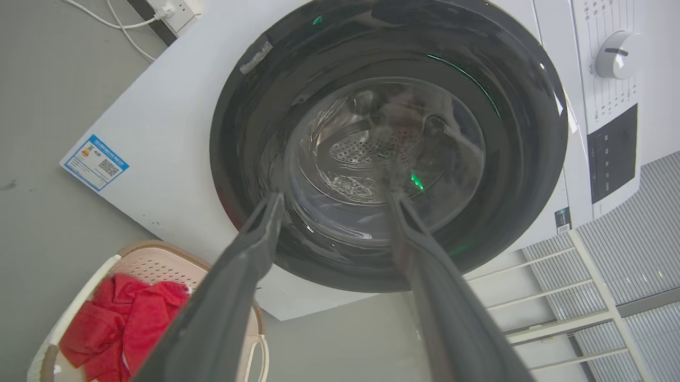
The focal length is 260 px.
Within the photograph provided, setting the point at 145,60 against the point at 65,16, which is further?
the point at 145,60

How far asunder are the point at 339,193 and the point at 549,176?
322mm

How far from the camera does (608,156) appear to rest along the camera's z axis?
0.417m

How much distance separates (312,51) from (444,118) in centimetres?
20.3

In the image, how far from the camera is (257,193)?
1.336ft

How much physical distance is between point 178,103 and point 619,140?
2.252 ft

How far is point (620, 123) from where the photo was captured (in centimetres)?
38.7

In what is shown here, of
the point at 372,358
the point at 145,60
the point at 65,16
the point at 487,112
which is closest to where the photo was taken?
the point at 487,112

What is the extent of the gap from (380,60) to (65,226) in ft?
1.868

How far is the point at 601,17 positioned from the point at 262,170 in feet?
1.605

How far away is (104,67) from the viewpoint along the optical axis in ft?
2.021

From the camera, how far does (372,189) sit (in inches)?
18.76

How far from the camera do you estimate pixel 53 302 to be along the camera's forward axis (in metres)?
0.365

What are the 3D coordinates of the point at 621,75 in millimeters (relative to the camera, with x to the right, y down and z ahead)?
(380, -146, 327)

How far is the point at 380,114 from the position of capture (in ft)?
1.287

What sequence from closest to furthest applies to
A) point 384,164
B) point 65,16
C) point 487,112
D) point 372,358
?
point 487,112 → point 384,164 → point 65,16 → point 372,358

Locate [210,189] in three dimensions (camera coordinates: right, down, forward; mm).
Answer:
(-217, 11, 443)

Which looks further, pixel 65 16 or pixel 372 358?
pixel 372 358

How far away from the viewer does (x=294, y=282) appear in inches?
22.74

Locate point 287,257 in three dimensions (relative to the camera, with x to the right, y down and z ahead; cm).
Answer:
(-9.2, 13.5, 47.6)

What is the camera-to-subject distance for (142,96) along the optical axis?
0.358m

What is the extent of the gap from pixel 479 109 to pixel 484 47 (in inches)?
3.04

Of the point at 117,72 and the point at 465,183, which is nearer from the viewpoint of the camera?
the point at 465,183
